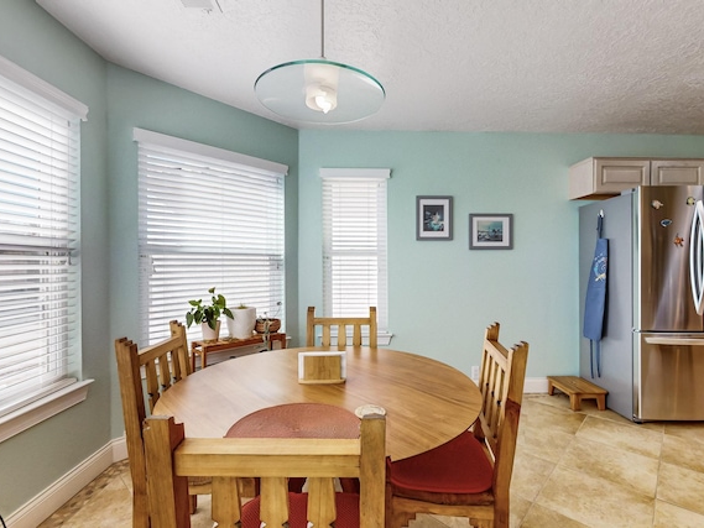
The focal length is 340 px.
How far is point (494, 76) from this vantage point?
7.50 feet

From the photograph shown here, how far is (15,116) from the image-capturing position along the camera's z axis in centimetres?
152

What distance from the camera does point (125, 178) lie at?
82.9 inches

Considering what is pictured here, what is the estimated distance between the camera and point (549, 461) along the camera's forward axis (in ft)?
7.22

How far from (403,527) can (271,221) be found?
2330 mm

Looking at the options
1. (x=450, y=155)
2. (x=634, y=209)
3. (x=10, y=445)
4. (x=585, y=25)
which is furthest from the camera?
(x=450, y=155)

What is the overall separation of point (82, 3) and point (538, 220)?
360 centimetres

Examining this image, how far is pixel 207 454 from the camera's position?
53 centimetres

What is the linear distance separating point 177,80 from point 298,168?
3.80ft

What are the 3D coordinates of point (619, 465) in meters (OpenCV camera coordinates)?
(1.65, 1.25, 2.17)

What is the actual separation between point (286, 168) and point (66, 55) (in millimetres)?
1554

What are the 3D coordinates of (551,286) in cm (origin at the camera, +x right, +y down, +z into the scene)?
(188, 21, 330)

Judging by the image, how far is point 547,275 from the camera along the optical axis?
3.30 m

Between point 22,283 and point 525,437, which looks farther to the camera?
point 525,437

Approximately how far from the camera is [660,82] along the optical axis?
2.37m

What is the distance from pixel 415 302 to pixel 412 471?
205 cm

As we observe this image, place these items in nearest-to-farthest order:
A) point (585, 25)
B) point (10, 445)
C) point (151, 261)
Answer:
point (10, 445), point (585, 25), point (151, 261)

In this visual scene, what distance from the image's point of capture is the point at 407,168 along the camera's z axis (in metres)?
3.19

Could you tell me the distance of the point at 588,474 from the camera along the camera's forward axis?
208 cm

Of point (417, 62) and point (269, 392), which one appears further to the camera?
point (417, 62)

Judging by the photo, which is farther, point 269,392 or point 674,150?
point 674,150

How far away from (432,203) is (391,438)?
2.54 m

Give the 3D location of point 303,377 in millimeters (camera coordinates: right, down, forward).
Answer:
(-205, 477, 1419)
